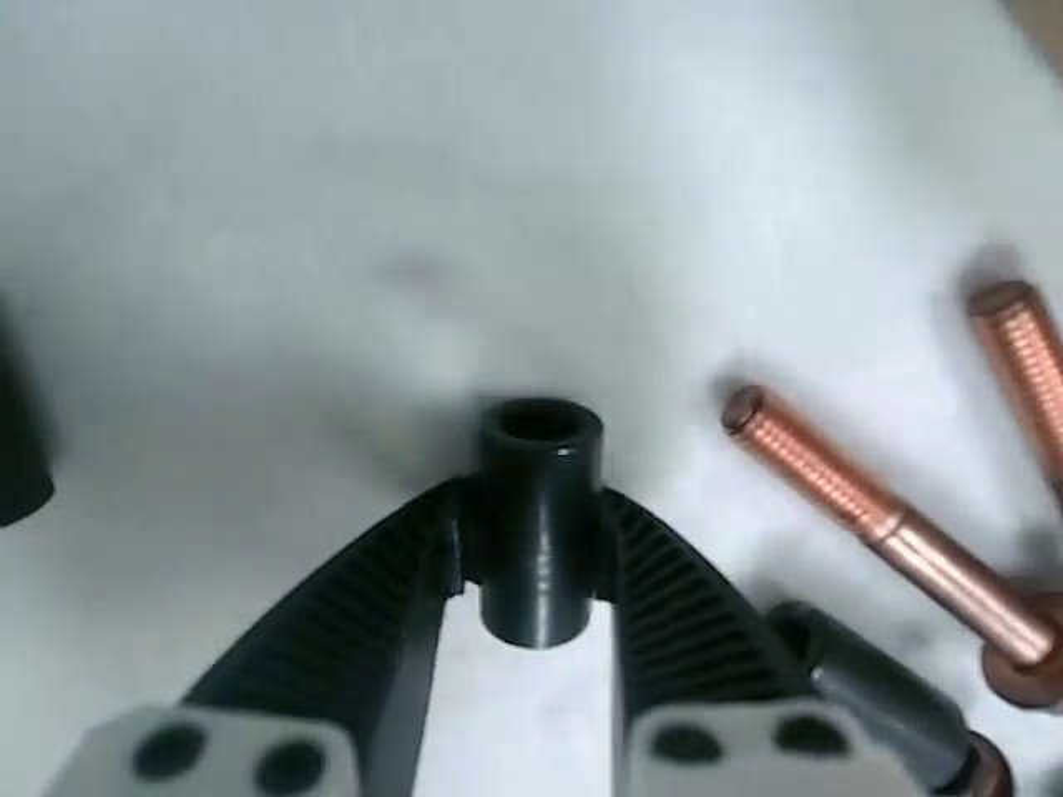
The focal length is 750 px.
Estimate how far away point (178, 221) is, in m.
0.099
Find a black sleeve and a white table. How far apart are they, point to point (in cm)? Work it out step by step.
Black sleeve: pixel (538, 457), depth ≈ 11.2 cm
White table: pixel (251, 198), depth ≈ 9.8 cm
Gap across the image ≈ 5.1 cm
Depth gap = 11.2 - 9.8 = 1.4 cm
Total distance = sqrt(gap across the image^2 + depth gap^2) = sqrt(5.1^2 + 1.4^2) = 5.3 cm
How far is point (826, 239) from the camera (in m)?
0.103
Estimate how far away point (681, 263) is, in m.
0.104
